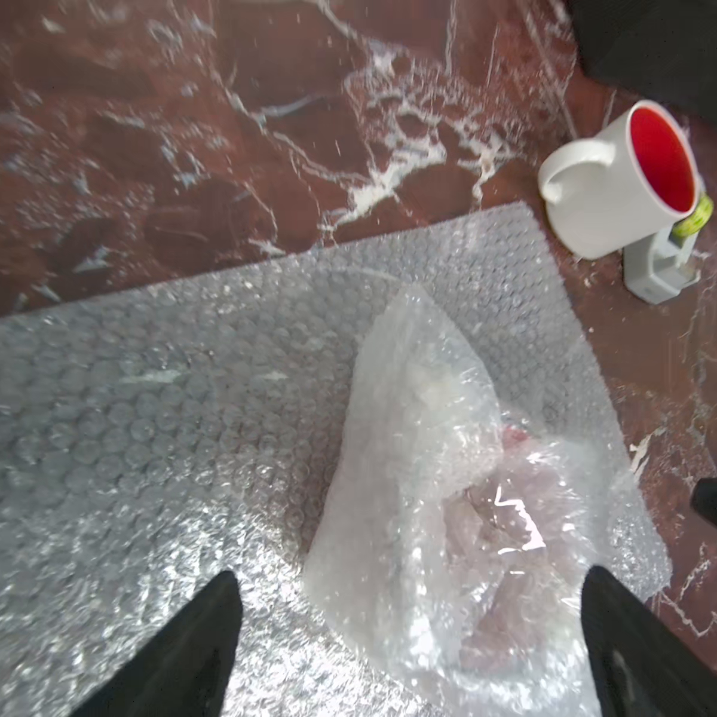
- If x were measured rightward from the left edge, which of the bubble wrap near column 83, row 454 and the image centre would have the higher x, the centre or the object?
A) the centre B) the object
- A)
- If the white mug near column 616, row 180 gets towed away from the middle of the image, which side goes first, right or left?
A) right B) left
- A)
- If the bubble wrap near column 83, row 454 were pushed a little toward the left edge of the frame, would it get farther from the centre?
A) yes B) no
- A)
- Which side edge of the image, right or left, would the white mug near column 616, row 180 reach if pushed sideways along the longest route out?
A) left B) right
- A)
